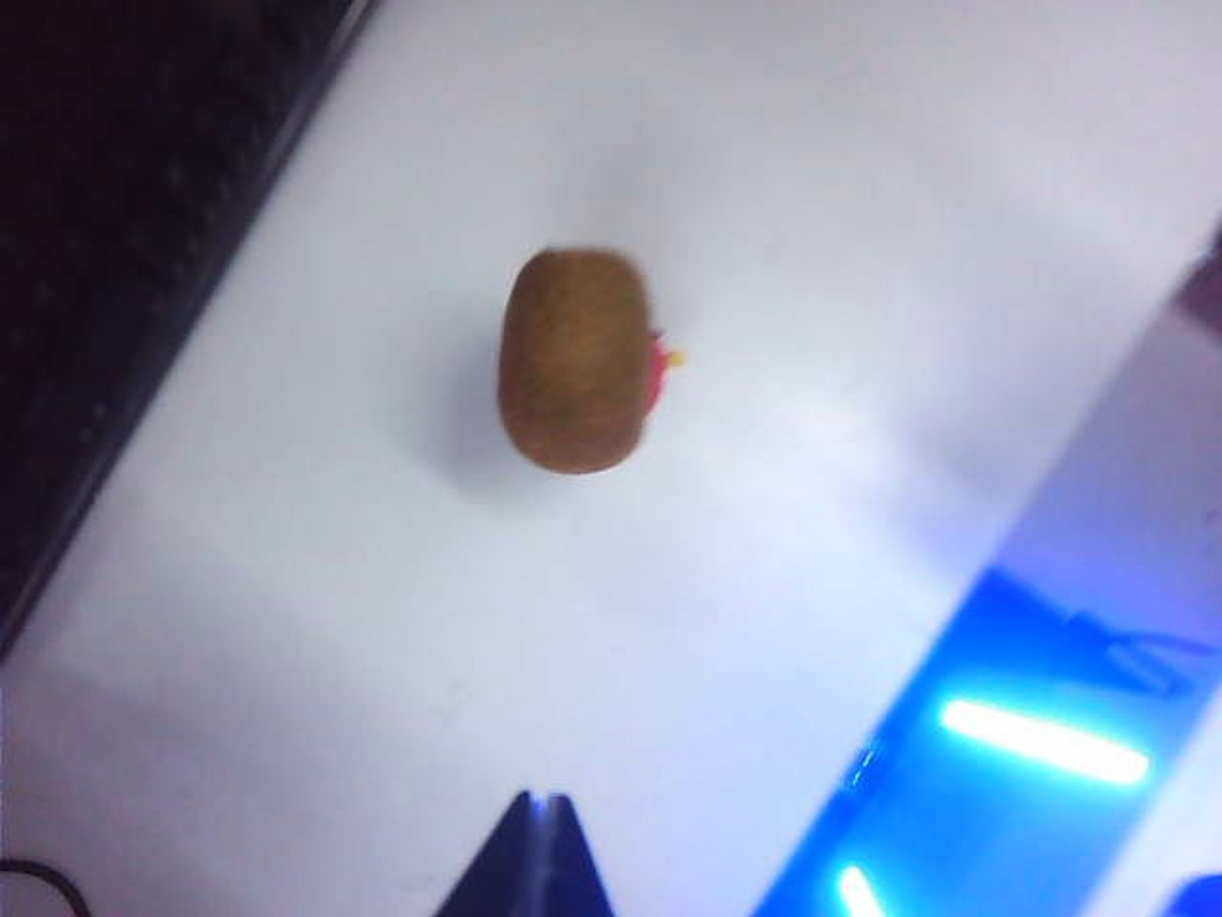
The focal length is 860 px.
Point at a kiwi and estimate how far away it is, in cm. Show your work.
Pixel: (579, 342)
Edges: (575, 251), (575, 472)
Apparent size = 472 - 251 = 221 px
Real size: about 6.7 cm
Depth = focal length * real size / apparent size = 860 * 6.7 / 221 = 26.1 cm
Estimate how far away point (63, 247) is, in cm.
31.3
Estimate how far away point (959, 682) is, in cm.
36.1
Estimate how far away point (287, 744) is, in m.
0.346
